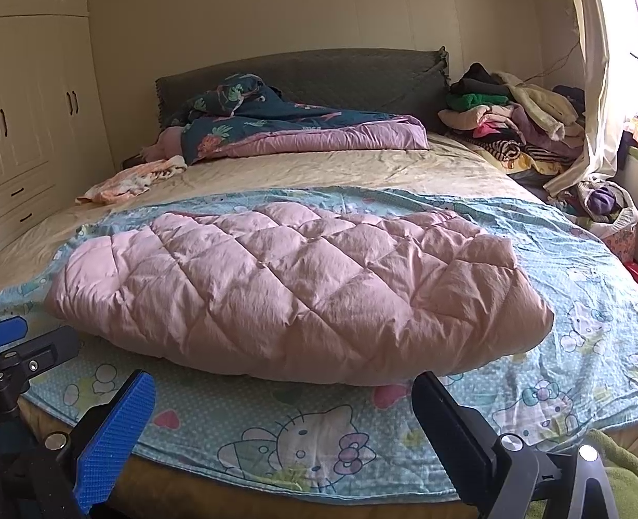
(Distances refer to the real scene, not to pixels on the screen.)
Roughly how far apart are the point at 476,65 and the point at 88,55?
10.562 feet

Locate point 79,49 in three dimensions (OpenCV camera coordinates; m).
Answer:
(-2.058, -2.000, 1.796)

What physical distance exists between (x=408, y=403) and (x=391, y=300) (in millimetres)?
107

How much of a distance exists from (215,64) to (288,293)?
254.1 centimetres

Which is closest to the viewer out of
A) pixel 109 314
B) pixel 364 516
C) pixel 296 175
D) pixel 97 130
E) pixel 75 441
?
pixel 75 441

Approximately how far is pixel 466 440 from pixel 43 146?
2805 mm

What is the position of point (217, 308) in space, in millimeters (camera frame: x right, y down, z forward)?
(-91, 43, 276)

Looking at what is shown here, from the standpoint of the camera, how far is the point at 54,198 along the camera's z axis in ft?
6.006

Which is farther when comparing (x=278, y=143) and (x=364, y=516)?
(x=278, y=143)

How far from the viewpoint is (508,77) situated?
63.02 inches

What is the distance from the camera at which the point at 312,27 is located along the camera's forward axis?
1949mm

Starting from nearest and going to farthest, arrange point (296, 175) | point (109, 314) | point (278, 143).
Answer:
1. point (109, 314)
2. point (296, 175)
3. point (278, 143)

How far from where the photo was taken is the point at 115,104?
88.68 inches

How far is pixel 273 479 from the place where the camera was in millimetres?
224

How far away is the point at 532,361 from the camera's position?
29.1 cm

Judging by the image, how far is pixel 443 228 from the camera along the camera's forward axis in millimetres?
381

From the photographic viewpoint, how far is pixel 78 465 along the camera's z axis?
0.052 meters

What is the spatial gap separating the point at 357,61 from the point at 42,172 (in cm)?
246.3

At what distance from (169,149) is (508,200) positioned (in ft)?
5.444

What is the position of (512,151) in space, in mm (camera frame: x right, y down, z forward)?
(1095, -622, 1485)

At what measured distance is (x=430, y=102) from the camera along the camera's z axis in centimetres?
194.6

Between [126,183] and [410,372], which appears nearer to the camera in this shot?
[410,372]
